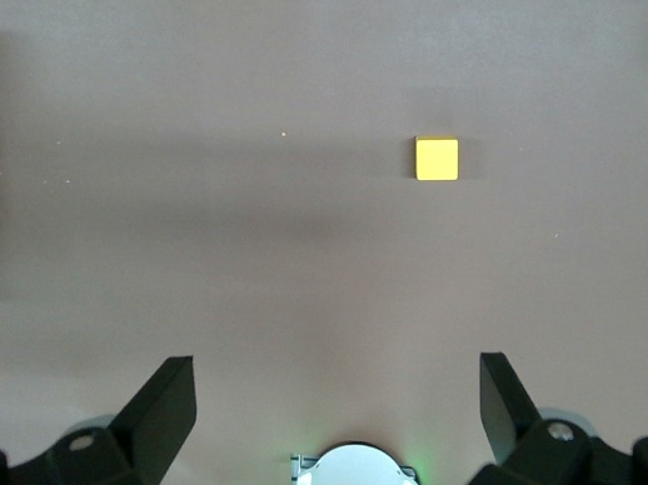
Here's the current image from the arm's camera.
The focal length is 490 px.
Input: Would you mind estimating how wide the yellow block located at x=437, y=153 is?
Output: about 4.9 centimeters
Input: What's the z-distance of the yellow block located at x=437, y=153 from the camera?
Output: about 59.1 centimeters
